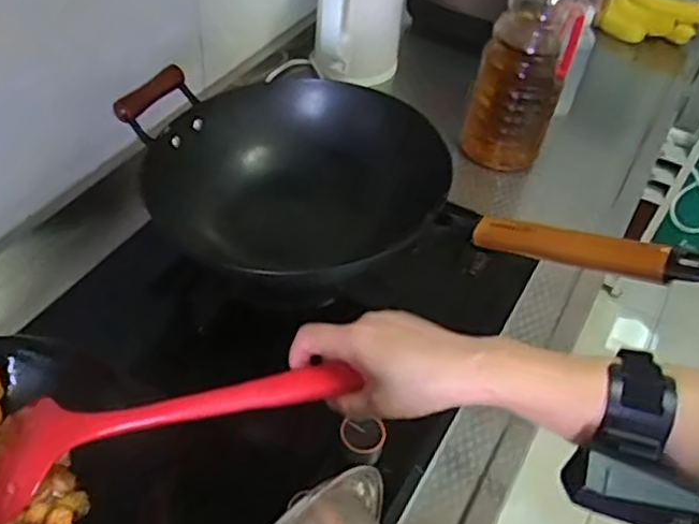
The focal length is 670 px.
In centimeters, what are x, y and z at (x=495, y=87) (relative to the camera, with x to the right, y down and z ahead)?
(18.4, -22.3, 86.8)

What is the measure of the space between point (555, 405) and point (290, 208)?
0.437 m

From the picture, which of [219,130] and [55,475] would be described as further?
[219,130]

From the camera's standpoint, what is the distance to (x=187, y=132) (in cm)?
75.5

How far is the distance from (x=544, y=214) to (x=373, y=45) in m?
0.660

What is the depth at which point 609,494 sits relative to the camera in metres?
0.394

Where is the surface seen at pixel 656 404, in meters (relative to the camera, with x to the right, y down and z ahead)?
(0.175, 0.081, 0.416)

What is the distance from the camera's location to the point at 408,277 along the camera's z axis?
677mm

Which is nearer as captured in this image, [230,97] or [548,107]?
[230,97]

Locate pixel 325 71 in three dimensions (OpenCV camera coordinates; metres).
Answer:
(-0.038, -0.304, 1.054)

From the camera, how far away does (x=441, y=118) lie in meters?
1.339

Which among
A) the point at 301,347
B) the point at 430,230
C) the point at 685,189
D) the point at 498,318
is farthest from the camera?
the point at 685,189

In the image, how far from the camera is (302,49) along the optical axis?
1149 mm

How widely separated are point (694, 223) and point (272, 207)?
113.5cm

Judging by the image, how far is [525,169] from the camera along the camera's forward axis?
953mm

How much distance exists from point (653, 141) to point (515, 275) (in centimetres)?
96.9

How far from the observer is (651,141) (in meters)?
1.466

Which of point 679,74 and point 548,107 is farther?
point 679,74

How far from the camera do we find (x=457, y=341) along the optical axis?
1.461ft

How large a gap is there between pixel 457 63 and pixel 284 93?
22.06 inches

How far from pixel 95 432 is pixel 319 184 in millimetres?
405

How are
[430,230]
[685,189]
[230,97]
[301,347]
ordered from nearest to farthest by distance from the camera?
[301,347]
[430,230]
[230,97]
[685,189]

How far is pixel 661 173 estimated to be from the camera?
58.57 inches
